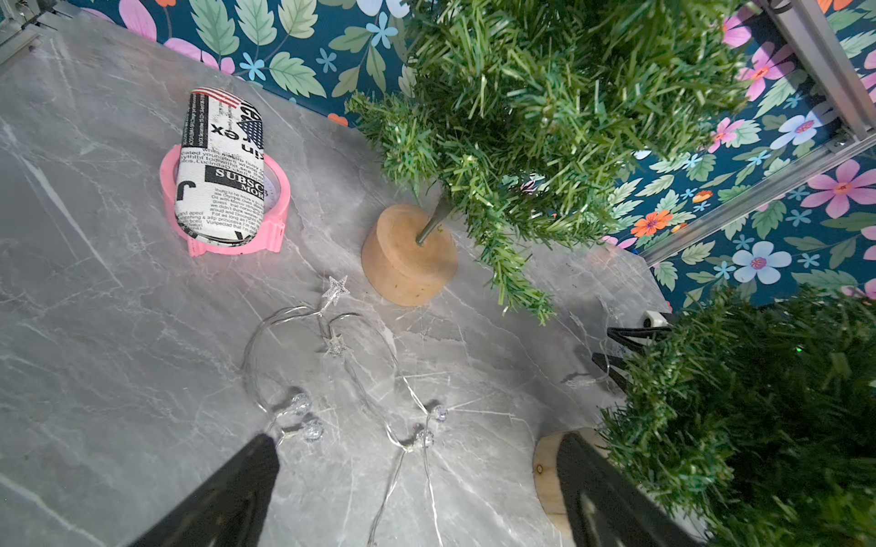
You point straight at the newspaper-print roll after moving 161 millimeters left and 45 millimeters up.
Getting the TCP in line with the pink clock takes 146 millimeters left and 16 millimeters up.
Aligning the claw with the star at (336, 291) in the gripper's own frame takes 93 millimeters left and 74 millimeters down.
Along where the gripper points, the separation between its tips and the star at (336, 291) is 223 millimeters.
